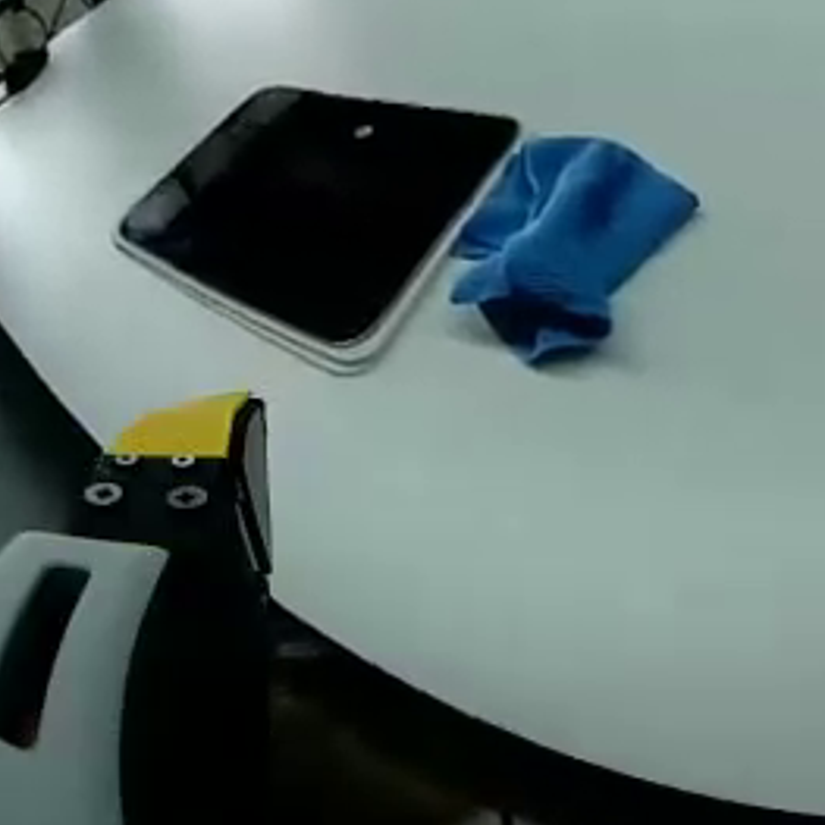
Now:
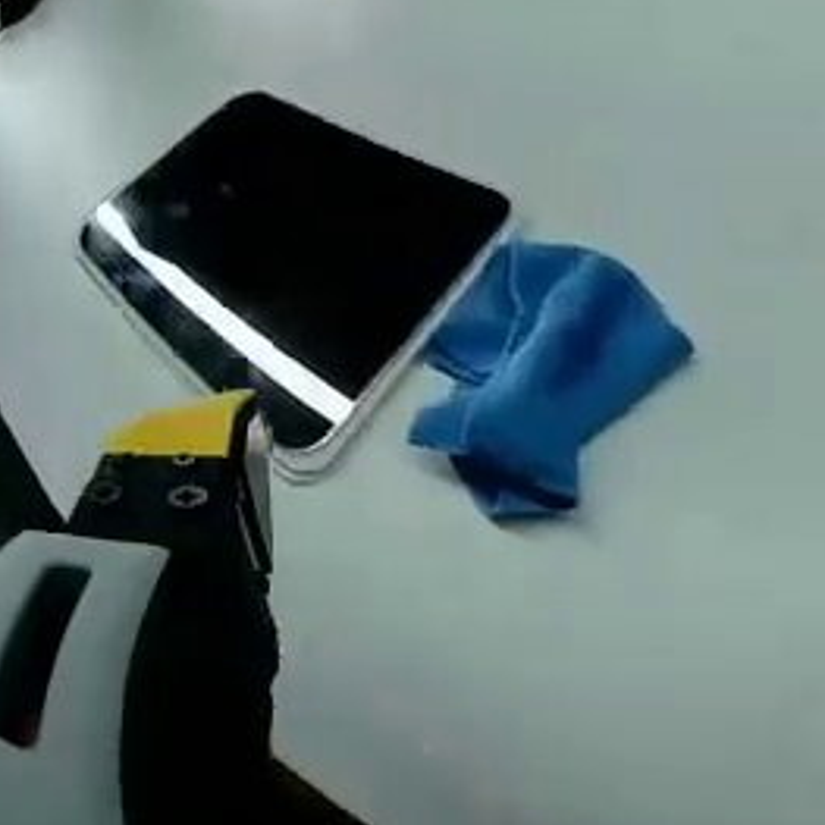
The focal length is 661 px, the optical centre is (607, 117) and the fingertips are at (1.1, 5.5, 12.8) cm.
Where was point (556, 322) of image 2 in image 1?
[574, 183]
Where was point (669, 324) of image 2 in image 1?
[675, 186]
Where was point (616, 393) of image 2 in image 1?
[636, 242]
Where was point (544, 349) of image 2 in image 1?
[566, 205]
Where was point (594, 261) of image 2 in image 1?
[601, 145]
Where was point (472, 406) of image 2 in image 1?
[503, 255]
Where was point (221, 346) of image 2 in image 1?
[262, 282]
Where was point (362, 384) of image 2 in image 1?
[397, 285]
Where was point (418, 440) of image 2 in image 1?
[459, 298]
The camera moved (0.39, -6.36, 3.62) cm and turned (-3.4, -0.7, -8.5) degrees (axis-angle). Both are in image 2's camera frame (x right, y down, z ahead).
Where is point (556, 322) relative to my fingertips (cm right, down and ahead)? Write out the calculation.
In image 1: (574, 183)
Lens distortion: small
With the camera's turn undone = (574, 183) rotated by (3.4, 0.7, 8.5) degrees = (576, 139)
Parallax in y = 139 − 322 = -183 px
Pixels from centre = 139 − 117 = 22 px
Depth = (focal length × move down − pixels from centre × move ahead) ÷ parallax = (661 × (-6.36) − 22 × 3.62) ÷ (-183) = (-4203.96 − 79.64) ÷ (-183) = -4283.6 ÷ (-183) = 23.4 cm
Right of the camera ≈ -1.9 cm
Down from the camera ≈ 7.5 cm
From the fingertips = (right, down, depth) − fingertips = (-1.9, 7.5, 23.4) − (1.1, 5.5, 12.8) = (-3.0, 2.0, 10.6) cm
Would the fingertips close on that exact spot? no
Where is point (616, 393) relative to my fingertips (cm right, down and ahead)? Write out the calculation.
In image 1: (636, 242)
Lens distortion: too large to triangulate
Estimated depth ≈ 22.9 cm
Right of the camera ≈ 0.3 cm
Down from the camera ≈ 10.2 cm
From the fingertips = (right, down, depth) − fingertips = (0.3, 10.2, 22.9) − (1.1, 5.5, 12.8) = (-0.8, 4.7, 10.1) cm
Would the fingertips close on that exact spot? no
